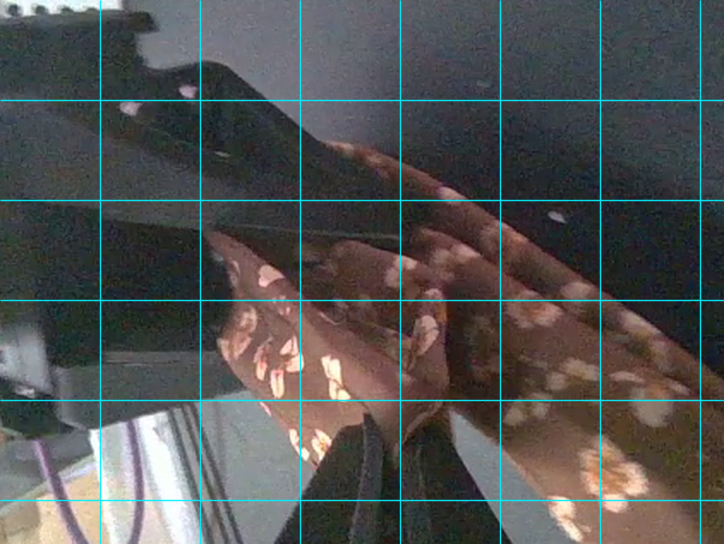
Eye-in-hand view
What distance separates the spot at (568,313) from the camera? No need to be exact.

Approx. 11 cm

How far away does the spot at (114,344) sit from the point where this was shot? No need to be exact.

Approx. 15 cm

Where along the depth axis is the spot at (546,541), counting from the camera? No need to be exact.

Approx. 13 cm

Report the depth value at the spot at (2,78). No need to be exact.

Approx. 14 cm

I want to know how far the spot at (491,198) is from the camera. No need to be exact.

Approx. 13 cm

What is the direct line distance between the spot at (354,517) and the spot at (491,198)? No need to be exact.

Approx. 8 cm

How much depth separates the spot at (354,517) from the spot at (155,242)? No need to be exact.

Approx. 11 cm

